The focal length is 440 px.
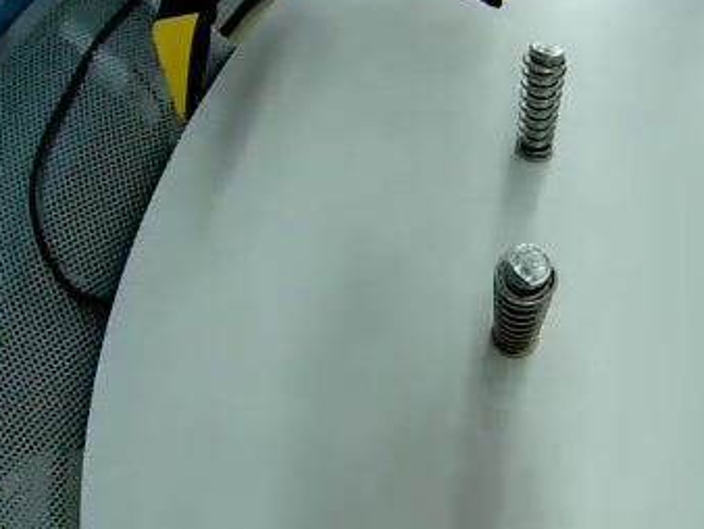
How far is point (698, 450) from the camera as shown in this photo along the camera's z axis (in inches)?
4.23

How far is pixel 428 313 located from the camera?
15.9 cm

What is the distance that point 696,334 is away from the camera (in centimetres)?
12.6

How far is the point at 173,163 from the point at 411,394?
195mm

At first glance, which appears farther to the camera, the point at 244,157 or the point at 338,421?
the point at 244,157

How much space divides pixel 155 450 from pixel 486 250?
0.16m

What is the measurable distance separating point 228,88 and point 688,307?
0.28m

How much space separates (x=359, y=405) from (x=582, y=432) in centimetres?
7.9

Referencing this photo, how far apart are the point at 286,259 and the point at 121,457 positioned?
4.70 inches

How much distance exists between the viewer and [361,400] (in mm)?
152

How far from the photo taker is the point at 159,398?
0.590 feet

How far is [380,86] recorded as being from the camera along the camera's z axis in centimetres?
22.4

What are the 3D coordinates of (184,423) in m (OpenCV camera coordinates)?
(-0.074, 0.062, 0.171)

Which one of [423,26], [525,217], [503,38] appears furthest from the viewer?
[423,26]

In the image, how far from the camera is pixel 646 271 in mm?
142

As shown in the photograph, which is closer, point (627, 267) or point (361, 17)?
point (627, 267)

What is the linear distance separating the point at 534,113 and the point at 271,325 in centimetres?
13.3

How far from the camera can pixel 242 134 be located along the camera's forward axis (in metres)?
0.24

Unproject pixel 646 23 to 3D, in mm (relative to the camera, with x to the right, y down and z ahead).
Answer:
(168, -172, 210)

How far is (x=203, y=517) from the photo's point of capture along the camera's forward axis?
151mm

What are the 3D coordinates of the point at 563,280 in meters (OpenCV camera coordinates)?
(0.077, 0.004, 0.150)

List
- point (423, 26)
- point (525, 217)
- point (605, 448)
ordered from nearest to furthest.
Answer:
1. point (605, 448)
2. point (525, 217)
3. point (423, 26)
